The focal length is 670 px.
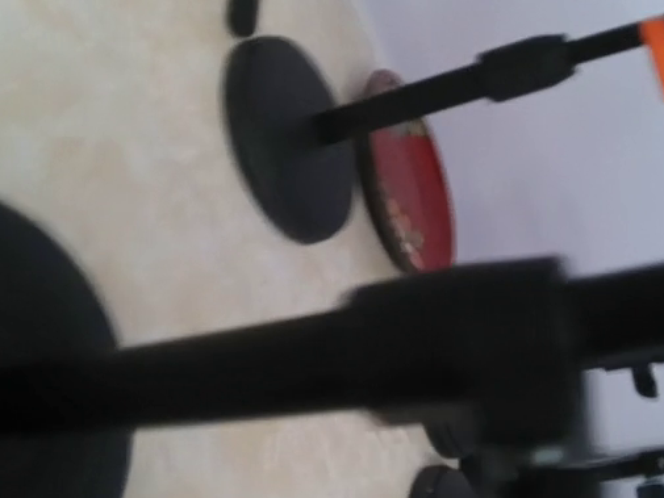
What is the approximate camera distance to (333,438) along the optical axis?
0.326 m

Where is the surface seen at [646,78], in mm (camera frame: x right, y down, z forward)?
(255, -140, 507)

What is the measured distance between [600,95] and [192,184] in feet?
1.282

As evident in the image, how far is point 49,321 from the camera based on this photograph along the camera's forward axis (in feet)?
0.556

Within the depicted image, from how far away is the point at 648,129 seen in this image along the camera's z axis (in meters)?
0.527

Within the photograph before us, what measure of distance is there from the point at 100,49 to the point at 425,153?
0.339 metres

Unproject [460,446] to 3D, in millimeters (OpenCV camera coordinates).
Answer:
(92, 140, 461)

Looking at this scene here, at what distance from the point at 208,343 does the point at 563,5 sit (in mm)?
476

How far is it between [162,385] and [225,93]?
0.217m

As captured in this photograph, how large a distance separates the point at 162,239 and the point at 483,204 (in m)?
0.412

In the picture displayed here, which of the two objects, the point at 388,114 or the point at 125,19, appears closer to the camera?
the point at 125,19

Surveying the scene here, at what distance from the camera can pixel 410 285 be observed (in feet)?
0.294

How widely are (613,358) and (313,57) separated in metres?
0.353

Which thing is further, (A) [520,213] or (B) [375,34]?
(A) [520,213]

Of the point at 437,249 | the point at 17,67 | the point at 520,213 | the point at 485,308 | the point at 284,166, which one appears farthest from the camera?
the point at 520,213

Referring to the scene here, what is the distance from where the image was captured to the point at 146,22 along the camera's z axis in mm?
263

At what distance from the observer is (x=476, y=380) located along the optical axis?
8.1 centimetres

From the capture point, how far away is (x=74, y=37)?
8.77 inches

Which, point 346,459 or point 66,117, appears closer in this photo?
point 66,117

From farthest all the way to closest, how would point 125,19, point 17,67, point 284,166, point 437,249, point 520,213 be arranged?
point 520,213
point 437,249
point 284,166
point 125,19
point 17,67

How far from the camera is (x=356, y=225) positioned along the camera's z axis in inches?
16.11

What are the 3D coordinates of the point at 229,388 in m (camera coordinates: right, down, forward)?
(-0.016, 0.022, 0.102)

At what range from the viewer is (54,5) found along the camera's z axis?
217mm
